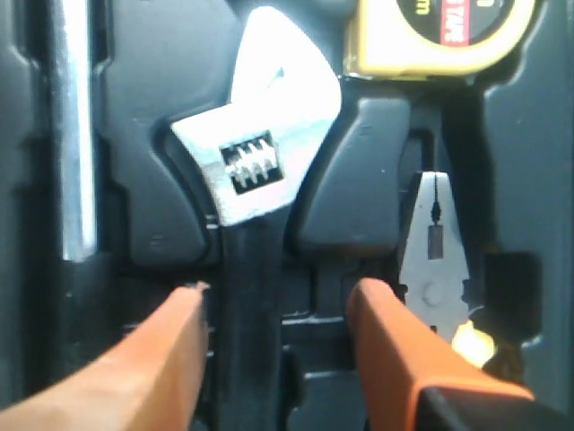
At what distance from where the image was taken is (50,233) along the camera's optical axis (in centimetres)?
12.4

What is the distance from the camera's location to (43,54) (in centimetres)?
12.0

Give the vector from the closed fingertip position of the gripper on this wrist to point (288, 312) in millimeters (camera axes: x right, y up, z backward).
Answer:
(1, -8, -35)

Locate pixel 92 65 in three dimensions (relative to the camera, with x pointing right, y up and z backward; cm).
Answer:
(-5.4, 3.7, -12.4)

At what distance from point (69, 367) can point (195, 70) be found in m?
0.090

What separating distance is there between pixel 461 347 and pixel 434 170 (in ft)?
0.202

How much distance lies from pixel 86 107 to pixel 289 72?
5.8 centimetres

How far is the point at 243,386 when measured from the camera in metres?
0.133

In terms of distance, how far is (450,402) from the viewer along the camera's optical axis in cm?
6.7

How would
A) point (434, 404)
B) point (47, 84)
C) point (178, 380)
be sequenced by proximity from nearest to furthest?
1. point (434, 404)
2. point (178, 380)
3. point (47, 84)

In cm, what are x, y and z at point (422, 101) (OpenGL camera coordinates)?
(4.8, 3.3, -15.5)

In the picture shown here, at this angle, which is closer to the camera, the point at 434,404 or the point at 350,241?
the point at 434,404

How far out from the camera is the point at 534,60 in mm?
144

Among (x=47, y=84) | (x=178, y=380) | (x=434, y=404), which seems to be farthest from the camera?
(x=47, y=84)

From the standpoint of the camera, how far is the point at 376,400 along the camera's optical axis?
0.101 metres

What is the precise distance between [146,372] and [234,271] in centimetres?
5.9

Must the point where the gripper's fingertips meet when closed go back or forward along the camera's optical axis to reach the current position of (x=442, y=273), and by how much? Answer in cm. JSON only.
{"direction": "forward", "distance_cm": 3.2}

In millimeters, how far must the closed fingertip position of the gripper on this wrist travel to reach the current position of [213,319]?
28

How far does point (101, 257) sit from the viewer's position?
0.127m

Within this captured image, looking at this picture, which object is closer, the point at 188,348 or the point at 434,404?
the point at 434,404

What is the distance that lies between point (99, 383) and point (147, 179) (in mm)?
67

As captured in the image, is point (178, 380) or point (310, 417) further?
point (310, 417)

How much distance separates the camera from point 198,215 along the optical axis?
132 millimetres

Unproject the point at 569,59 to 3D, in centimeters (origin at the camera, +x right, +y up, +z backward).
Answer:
(9.3, 4.5, -14.7)

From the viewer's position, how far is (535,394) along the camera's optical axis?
0.151 m

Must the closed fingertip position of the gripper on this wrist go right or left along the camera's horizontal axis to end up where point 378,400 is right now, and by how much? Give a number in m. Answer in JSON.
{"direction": "right", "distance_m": 0.021}
